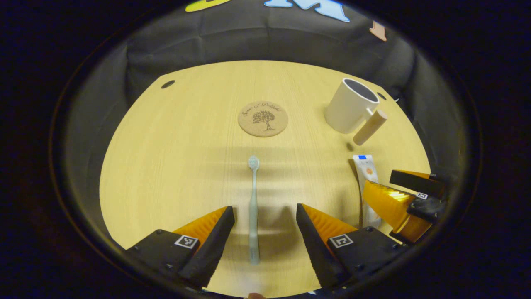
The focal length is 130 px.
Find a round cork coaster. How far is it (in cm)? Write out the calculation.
Position in the image: (262, 116)
Opposite edges: (238, 119), (287, 119)
Span in the image = 287 - 238 = 49 px
True span ~ 8.9 cm
Distance from the camera = focal length * true span / span in the image = 130 * 8.9 / 49 = 23.6 cm
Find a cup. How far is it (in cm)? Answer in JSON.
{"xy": [354, 102], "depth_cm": 16.3}
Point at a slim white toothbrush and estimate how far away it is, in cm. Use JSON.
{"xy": [253, 160], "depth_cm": 18.9}
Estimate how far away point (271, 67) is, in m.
0.366
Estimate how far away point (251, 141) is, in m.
0.208
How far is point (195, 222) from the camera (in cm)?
9.6
